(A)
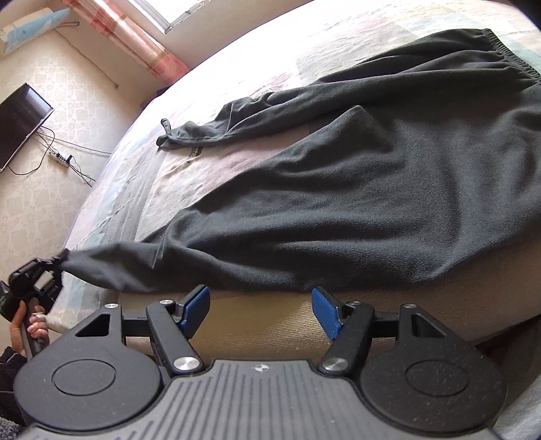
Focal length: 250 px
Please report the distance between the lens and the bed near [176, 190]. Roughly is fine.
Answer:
It's roughly 413 mm from the lens.
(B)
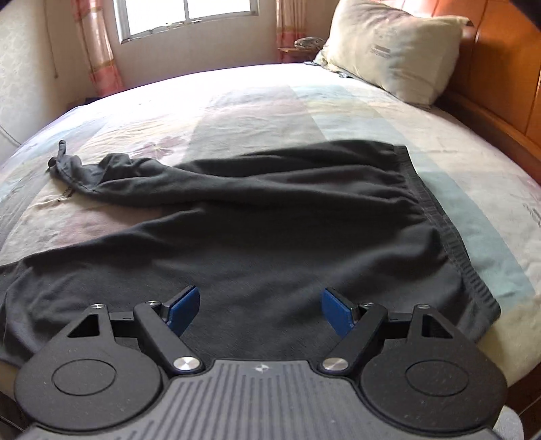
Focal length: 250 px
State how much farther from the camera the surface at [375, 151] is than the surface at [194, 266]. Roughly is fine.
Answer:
Something like 85 mm.
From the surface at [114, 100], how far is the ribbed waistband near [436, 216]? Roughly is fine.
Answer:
~1438 mm
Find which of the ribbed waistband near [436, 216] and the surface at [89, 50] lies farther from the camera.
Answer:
The surface at [89, 50] is further.
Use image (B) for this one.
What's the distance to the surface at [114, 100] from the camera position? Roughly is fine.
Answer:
About 1028 mm from the camera.
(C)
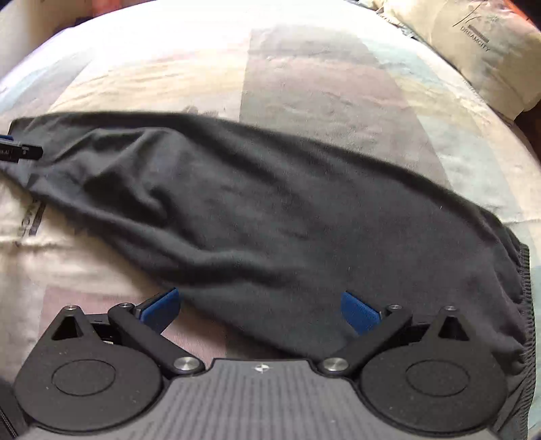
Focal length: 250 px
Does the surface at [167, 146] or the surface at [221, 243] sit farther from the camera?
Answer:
The surface at [167, 146], by depth.
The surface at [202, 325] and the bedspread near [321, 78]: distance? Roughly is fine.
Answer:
Estimated: 332 mm.
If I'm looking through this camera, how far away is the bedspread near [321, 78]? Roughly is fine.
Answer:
Roughly 296 mm from the viewpoint.
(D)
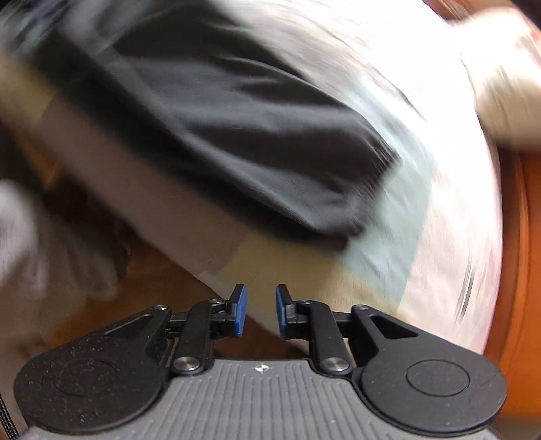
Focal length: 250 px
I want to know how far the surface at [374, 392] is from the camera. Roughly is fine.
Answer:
Its depth is about 44 mm.
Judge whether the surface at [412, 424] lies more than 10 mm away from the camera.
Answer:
Yes
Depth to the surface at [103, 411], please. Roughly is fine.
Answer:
The surface at [103, 411] sits about 33 mm away.
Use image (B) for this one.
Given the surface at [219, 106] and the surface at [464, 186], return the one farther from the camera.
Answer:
The surface at [219, 106] is more distant.
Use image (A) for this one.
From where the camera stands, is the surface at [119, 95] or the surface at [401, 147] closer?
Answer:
The surface at [401, 147] is in front.
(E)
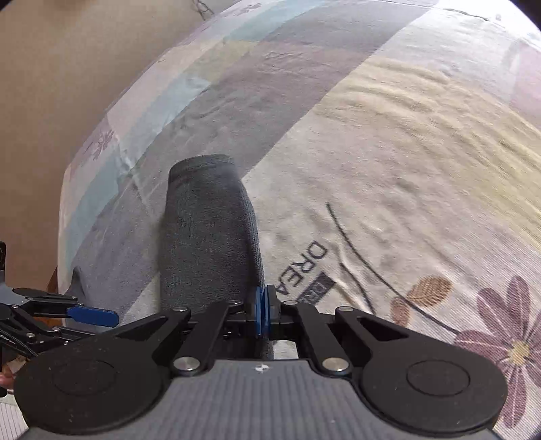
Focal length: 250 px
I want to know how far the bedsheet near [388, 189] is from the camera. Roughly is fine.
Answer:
Somewhere near 170 mm.
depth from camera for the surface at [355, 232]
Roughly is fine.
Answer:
Maybe 171 mm.
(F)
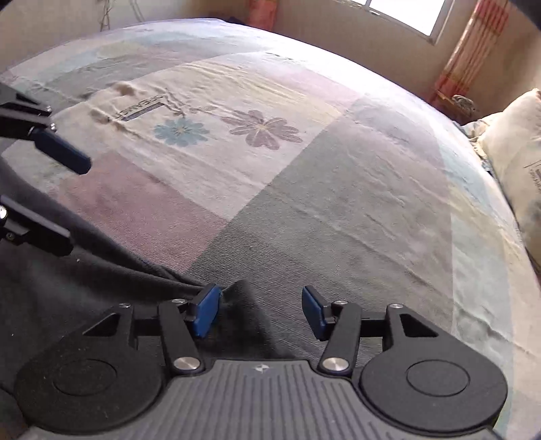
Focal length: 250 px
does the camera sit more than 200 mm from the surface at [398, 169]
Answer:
Yes
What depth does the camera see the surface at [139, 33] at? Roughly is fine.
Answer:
653 mm, roughly.
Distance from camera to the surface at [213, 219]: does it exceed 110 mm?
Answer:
Yes
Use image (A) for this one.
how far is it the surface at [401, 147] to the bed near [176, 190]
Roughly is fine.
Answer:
Close to 351 mm.
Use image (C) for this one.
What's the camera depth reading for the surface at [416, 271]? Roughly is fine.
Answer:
Estimated at 177 mm.
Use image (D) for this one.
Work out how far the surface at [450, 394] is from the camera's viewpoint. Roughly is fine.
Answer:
About 37 mm from the camera.
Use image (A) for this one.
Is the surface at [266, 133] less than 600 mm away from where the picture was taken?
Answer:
Yes
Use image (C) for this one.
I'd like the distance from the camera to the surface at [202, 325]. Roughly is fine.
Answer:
It's roughly 158 mm from the lens.
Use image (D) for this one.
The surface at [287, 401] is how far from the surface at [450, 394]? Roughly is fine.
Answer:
They're about 39 mm apart.
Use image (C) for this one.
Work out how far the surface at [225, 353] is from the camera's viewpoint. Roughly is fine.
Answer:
Close to 150 mm.
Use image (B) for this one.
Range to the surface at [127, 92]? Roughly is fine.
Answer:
Roughly 1116 mm from the viewpoint.
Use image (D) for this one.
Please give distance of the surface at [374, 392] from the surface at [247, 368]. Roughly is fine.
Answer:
About 31 mm apart.
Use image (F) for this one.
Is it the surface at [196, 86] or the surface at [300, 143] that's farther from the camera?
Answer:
I'd go with the surface at [196, 86].
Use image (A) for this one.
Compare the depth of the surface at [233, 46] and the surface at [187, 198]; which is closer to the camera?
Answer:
Closer: the surface at [187, 198]
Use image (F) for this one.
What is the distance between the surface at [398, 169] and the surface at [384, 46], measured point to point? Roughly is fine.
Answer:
That's roughly 2133 mm.
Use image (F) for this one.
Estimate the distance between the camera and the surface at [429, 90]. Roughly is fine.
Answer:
Approximately 1587 mm.
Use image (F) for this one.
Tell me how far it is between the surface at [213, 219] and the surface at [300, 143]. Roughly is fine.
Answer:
Roughly 179 mm in a straight line.
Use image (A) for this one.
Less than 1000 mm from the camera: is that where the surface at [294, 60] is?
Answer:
Yes
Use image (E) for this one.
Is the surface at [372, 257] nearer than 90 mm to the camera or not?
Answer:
No
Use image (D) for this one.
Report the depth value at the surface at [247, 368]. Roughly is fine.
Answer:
Looks like 56 mm.
